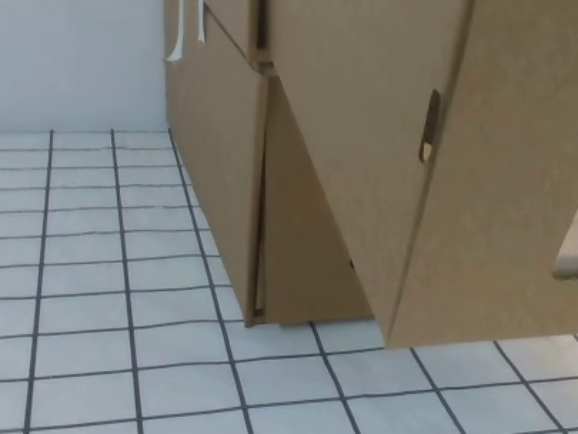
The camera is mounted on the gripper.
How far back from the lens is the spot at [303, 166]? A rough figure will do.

About 42 centimeters.

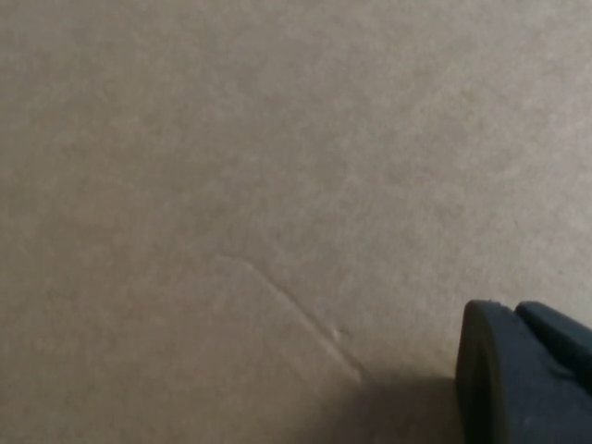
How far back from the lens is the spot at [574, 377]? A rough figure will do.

About 9 centimeters.

